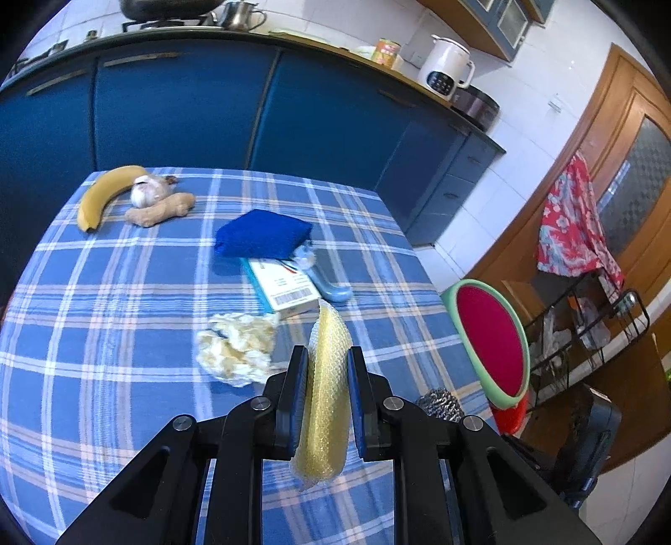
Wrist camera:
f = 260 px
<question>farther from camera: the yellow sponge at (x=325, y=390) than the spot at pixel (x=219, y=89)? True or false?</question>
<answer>False</answer>
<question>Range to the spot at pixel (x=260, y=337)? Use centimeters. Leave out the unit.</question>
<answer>17.8</answer>
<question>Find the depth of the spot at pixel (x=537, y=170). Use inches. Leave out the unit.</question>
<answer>35.5</answer>
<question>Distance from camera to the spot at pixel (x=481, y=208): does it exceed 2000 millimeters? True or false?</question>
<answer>False</answer>
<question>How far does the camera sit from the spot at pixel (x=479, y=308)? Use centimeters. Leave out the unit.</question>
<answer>47.4</answer>
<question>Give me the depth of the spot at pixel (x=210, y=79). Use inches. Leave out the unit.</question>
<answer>13.8</answer>
